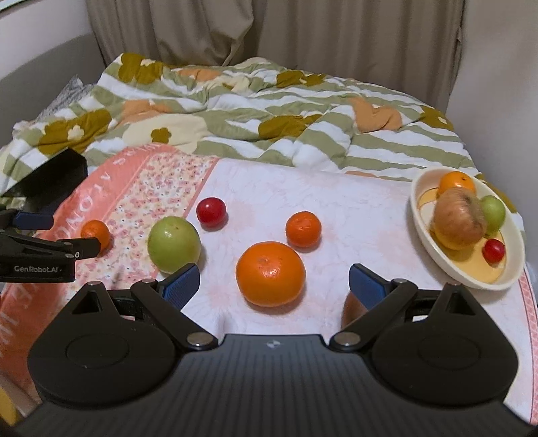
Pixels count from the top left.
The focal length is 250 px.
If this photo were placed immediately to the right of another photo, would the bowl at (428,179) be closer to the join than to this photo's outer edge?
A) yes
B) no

B

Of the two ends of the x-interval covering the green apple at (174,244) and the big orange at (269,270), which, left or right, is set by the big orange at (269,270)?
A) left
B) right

B

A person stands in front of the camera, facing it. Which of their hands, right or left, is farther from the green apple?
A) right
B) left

B

